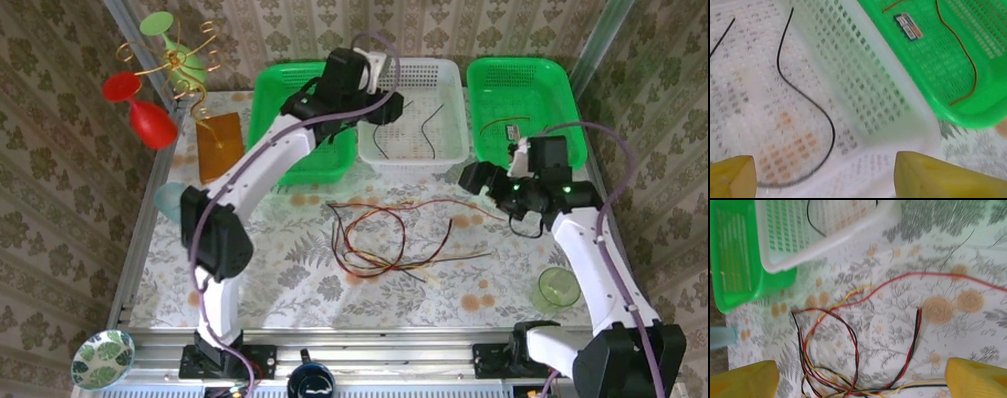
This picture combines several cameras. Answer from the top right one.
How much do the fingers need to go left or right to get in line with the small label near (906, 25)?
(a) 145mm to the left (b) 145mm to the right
b
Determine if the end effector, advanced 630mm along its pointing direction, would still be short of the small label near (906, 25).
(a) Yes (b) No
b
